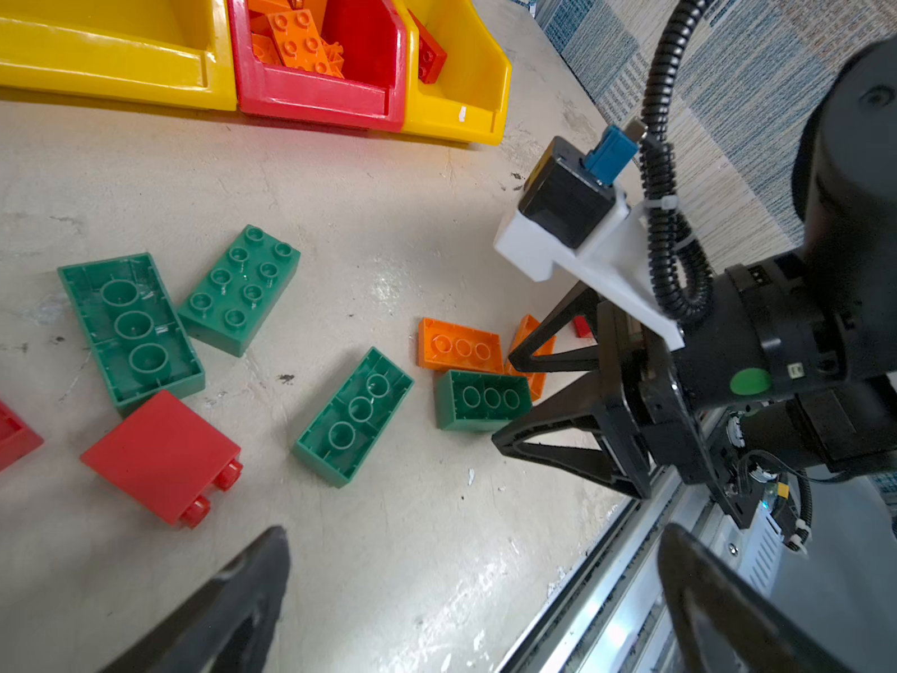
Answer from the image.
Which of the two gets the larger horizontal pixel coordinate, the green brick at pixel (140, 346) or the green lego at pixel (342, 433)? the green lego
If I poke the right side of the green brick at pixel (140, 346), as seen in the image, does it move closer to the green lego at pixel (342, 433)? no
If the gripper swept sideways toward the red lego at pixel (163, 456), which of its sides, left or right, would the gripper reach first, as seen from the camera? right
